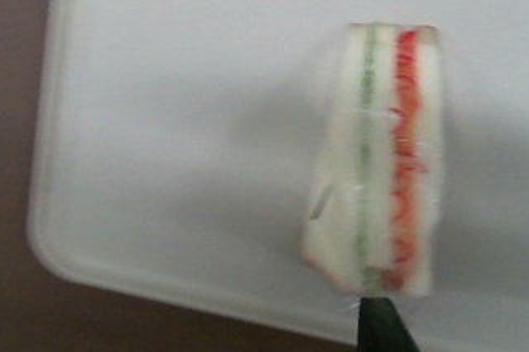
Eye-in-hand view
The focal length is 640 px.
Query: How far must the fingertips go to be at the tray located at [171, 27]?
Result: about 22.6 centimeters
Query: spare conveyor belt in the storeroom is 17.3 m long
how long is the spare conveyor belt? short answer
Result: 17.3 m
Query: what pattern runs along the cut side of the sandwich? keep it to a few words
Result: lengthwise green and red stripes
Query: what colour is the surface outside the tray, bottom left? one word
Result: Brown
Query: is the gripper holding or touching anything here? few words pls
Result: Can't tell, only a dark tip shows near the sandwich
